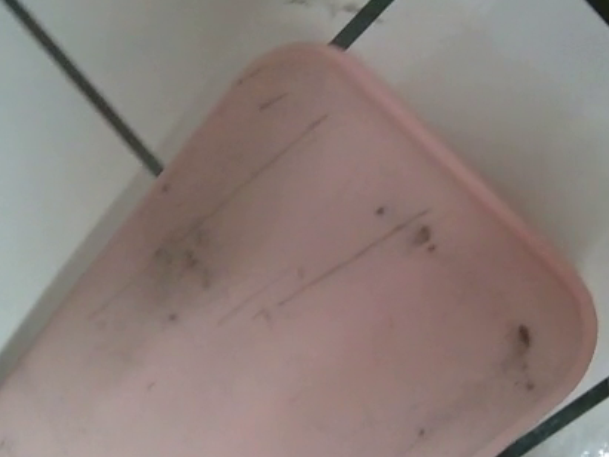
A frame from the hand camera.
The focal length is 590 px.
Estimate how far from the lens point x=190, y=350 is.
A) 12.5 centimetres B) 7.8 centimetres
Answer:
A) 12.5 centimetres
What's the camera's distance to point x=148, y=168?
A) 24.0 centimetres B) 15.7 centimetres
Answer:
B) 15.7 centimetres
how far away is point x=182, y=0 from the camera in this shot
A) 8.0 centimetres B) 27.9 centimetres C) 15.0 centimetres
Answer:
C) 15.0 centimetres
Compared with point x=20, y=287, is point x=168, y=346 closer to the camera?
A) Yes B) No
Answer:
A) Yes
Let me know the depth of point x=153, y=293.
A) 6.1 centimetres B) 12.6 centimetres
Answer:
B) 12.6 centimetres
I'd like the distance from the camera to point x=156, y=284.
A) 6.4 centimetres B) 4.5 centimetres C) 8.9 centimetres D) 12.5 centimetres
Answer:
D) 12.5 centimetres
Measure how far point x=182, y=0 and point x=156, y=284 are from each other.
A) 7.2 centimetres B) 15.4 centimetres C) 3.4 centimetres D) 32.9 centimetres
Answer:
A) 7.2 centimetres
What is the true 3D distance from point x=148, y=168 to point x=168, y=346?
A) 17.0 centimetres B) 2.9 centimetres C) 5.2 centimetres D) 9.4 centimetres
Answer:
C) 5.2 centimetres
